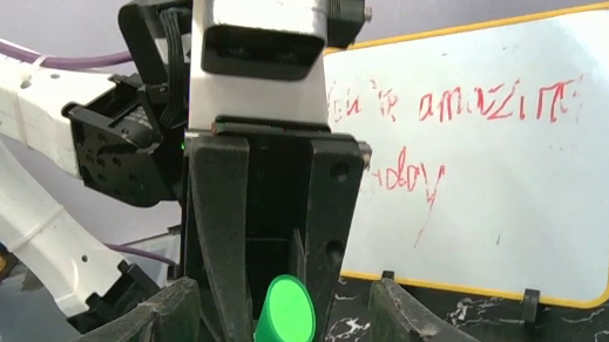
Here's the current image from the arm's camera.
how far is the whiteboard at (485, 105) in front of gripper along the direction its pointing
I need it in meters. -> Still 0.342 meters.
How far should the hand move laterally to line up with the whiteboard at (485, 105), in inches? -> It's 7.6 inches right.
